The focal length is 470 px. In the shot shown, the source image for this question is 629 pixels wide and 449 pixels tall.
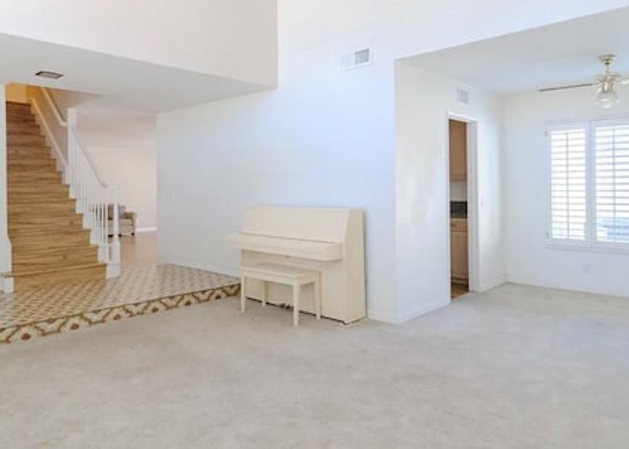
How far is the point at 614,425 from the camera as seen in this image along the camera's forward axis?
2838 mm

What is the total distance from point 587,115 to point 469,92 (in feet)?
4.83

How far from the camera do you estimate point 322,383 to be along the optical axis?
3.22 m

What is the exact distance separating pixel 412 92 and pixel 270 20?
181 centimetres

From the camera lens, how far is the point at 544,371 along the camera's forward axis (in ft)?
11.8

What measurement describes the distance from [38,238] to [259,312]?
2985 millimetres

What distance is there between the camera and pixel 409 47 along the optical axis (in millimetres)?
4274

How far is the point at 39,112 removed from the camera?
733cm

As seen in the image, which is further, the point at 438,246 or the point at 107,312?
the point at 438,246

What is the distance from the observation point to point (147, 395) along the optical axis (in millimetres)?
2907

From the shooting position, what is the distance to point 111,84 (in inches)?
191

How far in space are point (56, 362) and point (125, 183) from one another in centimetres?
907

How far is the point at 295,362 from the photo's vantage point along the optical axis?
3570 millimetres

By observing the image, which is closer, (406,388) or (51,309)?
(406,388)

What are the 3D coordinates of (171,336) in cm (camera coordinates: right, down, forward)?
(-125, 96, 405)

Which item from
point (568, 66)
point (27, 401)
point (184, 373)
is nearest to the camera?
point (27, 401)

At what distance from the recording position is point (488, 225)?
6361 mm

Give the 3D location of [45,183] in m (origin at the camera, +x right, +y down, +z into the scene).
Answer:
(-3.85, -0.59, 6.34)

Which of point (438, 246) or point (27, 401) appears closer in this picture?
point (27, 401)

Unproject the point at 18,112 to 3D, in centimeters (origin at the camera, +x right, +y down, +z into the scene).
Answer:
(-509, -191, 749)

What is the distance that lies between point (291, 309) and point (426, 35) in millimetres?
2942

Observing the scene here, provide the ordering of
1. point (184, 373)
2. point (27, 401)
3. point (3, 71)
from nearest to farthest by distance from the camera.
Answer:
point (27, 401), point (184, 373), point (3, 71)

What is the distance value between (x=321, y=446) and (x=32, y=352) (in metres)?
2.48
